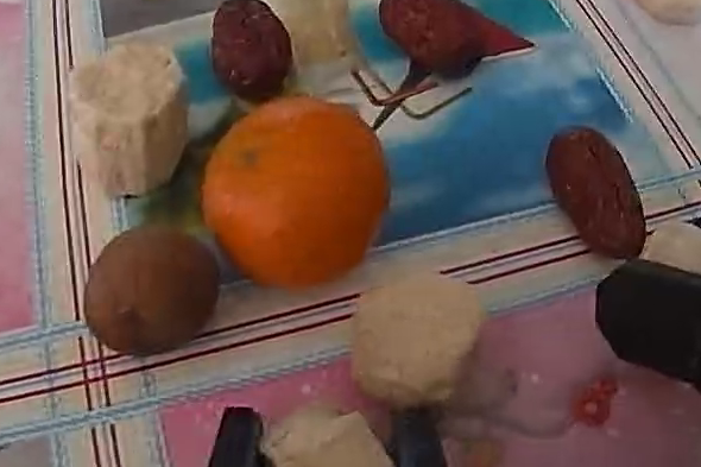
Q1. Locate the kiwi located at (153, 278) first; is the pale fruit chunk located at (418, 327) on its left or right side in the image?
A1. right

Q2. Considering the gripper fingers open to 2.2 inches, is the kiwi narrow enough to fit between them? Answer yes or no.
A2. Yes

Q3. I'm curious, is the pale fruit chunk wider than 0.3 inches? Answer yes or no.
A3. Yes

